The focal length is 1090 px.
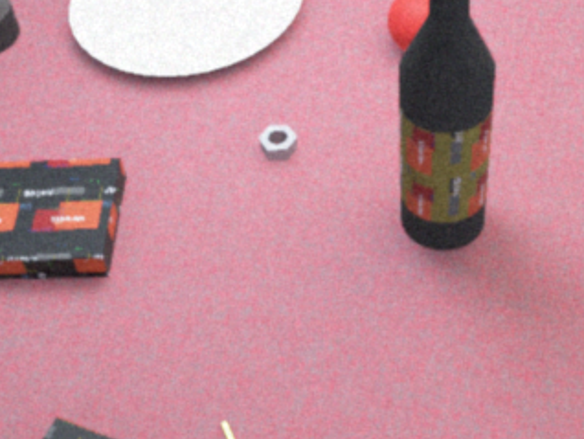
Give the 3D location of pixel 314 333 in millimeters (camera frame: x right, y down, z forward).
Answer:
(19, 97, 937)

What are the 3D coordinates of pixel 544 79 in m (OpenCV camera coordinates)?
(0.255, -0.141, 1.111)

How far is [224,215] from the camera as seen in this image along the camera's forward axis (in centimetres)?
102.9

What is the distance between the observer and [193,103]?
3.713 feet

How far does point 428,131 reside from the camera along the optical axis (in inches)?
34.30

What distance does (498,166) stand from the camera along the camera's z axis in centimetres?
104.2

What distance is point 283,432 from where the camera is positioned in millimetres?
879

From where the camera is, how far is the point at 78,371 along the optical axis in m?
0.930

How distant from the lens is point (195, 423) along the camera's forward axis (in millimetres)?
890

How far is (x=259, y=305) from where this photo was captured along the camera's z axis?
960 millimetres
